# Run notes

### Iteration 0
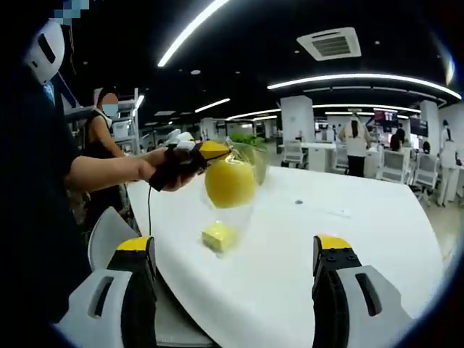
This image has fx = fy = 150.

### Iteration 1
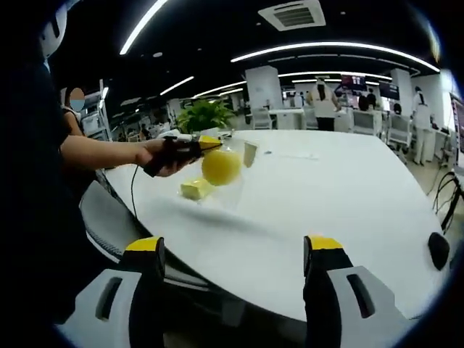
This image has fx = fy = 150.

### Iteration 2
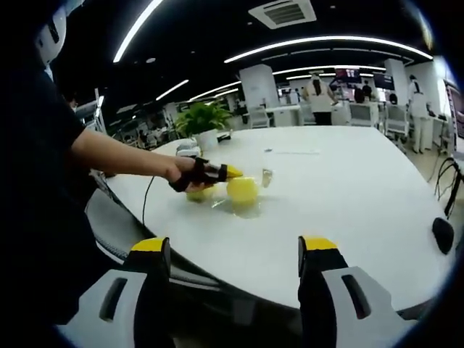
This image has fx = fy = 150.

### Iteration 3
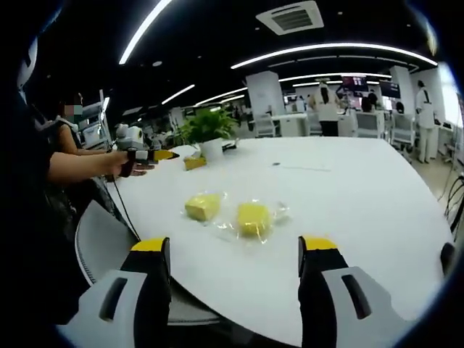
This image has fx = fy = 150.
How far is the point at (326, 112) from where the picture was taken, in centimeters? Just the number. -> 216.9
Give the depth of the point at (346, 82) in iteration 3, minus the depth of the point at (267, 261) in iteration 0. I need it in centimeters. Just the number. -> 173.4
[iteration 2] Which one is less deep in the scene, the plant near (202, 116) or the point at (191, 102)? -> plant near (202, 116)
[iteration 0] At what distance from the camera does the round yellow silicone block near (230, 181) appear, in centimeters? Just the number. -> 22.1
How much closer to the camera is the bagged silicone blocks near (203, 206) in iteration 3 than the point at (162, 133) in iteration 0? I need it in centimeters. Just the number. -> 499.8
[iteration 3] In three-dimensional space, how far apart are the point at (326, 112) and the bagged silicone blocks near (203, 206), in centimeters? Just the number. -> 270.2
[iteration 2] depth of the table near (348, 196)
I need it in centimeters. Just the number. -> 29.9
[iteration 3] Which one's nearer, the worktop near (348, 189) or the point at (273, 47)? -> worktop near (348, 189)
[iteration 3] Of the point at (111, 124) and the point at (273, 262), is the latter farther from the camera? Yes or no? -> No.
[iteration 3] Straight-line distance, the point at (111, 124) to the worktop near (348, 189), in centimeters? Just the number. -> 657.9
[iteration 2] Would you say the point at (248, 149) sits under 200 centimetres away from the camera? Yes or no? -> Yes.
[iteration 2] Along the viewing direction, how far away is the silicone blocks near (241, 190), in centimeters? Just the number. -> 37.3
